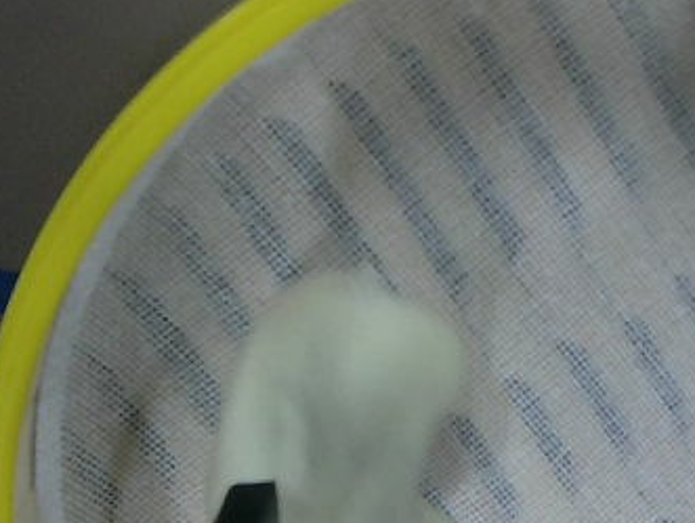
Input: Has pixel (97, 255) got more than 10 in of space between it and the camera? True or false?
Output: false
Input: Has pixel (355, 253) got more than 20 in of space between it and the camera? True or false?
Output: false
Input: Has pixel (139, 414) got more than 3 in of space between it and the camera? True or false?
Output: true
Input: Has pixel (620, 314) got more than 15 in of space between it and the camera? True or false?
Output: false
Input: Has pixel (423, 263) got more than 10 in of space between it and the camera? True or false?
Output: false
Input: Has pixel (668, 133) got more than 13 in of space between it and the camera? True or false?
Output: false
